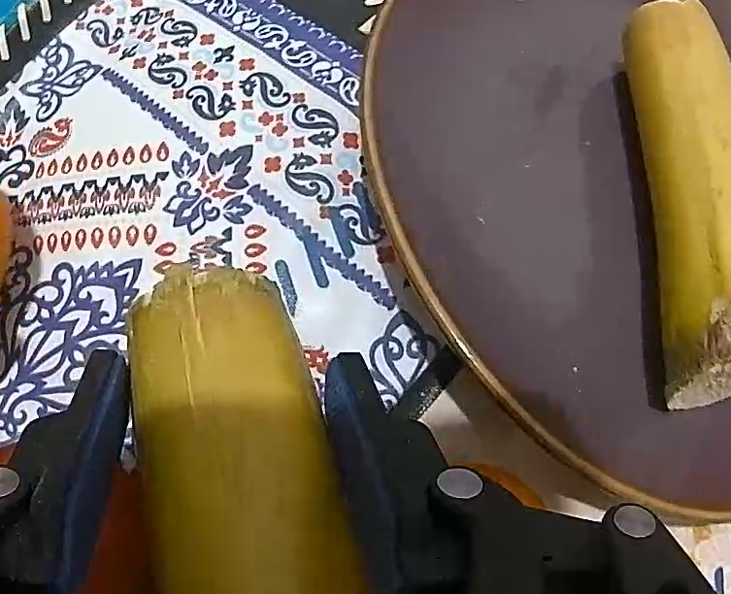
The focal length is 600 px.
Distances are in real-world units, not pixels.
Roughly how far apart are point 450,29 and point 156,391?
0.13m

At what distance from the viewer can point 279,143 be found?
0.16 m

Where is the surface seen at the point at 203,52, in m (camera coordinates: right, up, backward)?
(-0.048, 0.075, -0.169)

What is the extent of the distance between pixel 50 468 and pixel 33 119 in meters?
0.14

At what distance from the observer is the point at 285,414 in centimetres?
10.5

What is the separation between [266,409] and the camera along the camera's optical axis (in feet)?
0.34

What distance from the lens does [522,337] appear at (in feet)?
0.44

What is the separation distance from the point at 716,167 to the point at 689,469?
6.9 cm

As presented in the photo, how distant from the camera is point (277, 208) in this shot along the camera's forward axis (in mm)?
154

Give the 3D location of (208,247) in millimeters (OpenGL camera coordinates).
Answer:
(-41, 13, -151)

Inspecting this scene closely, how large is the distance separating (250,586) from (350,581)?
0.055ft

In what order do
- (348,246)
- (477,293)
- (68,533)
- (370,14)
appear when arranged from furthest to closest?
1. (370,14)
2. (348,246)
3. (477,293)
4. (68,533)

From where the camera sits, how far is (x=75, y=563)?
0.07 meters

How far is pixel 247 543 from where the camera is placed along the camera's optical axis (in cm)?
9.0

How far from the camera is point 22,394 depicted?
137 mm

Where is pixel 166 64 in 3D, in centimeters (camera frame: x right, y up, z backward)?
(-6.0, 7.2, -16.7)

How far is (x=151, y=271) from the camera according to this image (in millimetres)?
149

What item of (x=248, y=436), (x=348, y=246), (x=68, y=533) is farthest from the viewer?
(x=348, y=246)

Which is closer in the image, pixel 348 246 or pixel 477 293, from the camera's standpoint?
pixel 477 293

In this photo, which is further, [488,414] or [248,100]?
[248,100]

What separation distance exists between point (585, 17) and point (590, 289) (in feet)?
0.32

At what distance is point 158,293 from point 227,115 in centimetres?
6.9
